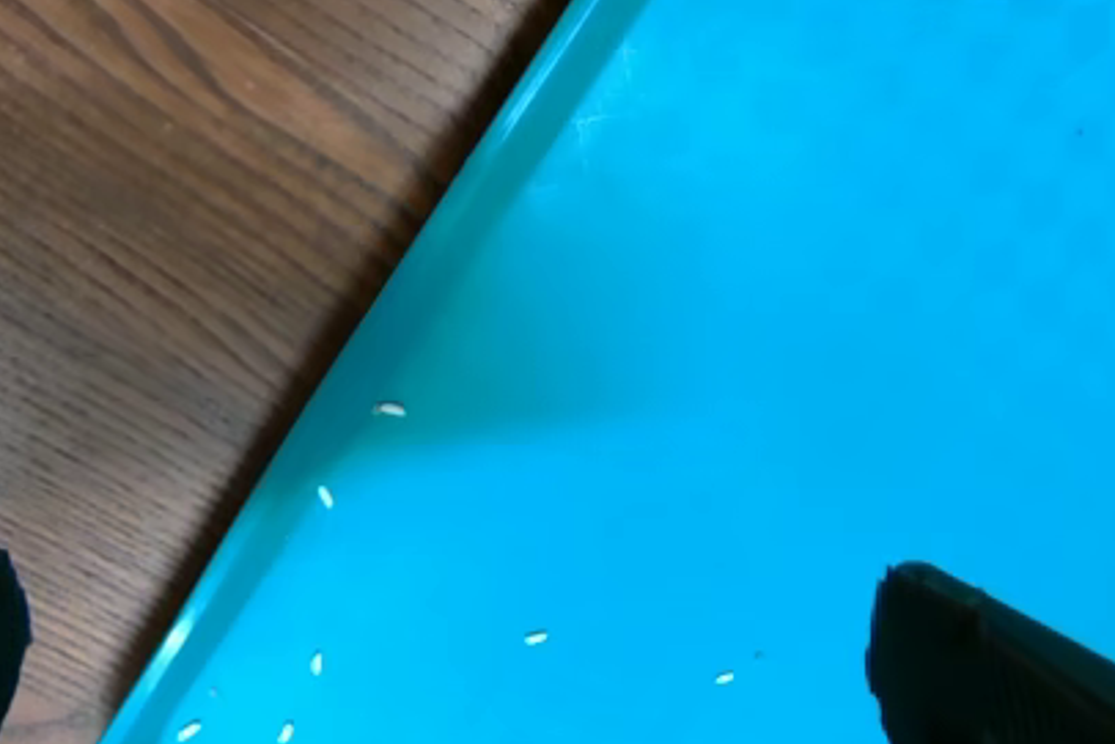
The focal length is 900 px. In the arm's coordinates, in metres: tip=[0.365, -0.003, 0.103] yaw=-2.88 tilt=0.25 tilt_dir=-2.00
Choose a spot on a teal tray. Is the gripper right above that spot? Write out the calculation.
Teal tray: at (852, 303)
Spot straight below the gripper: (369, 312)
Offset right in the image ≈ 0.115 m
Offset up in the image ≈ -0.002 m
Image right, in the arm's axes = (cos(yaw), sin(yaw)) = (cos(-2.88), sin(-2.88)) = (-0.966, -0.259)
Image up, in the arm's axes = (-sin(yaw), cos(yaw)) = (0.259, -0.966)
Move = offset right × image right + offset up × image up = 0.115 × (-0.966, -0.259) + (-0.002) × (0.259, -0.966) = (-0.112, -0.028) m
Target = tip + move = (0.365, -0.003) + (-0.112, -0.028) = (0.253, -0.031) m
Distance to move = √((-0.112)² + (-0.028)²) = 0.115 m
Lined up (within 0.02 m)? 0.115 ≥ 0.02, so no
